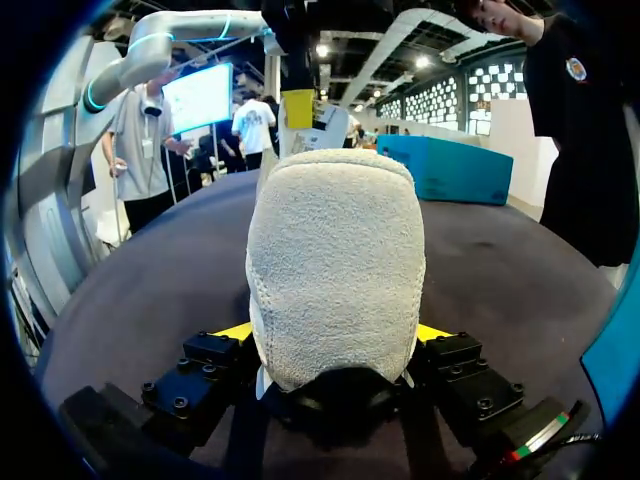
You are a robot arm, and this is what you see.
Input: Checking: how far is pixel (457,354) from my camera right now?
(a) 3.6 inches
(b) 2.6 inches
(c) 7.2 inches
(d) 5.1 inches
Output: (b)
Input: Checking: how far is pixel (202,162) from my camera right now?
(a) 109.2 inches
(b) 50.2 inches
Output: (a)
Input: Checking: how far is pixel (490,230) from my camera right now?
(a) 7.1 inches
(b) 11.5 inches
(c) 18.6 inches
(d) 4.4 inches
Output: (b)
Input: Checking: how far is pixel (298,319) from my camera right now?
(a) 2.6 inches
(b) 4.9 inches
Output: (a)
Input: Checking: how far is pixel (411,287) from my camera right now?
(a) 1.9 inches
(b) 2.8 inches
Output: (b)
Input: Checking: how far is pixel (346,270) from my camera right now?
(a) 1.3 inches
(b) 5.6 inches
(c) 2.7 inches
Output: (c)
